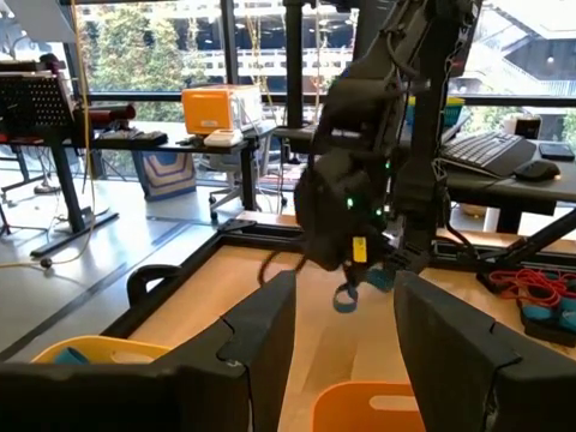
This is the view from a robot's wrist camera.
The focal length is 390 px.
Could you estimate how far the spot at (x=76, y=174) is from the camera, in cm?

The depth is 313.9 cm.

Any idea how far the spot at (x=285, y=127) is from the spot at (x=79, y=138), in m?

Best guess: 1.571 m.

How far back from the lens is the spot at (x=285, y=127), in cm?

It's 112.8 cm away.

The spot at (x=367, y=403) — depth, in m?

0.315 m, roughly.

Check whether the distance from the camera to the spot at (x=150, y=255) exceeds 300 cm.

no

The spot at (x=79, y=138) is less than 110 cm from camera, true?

no

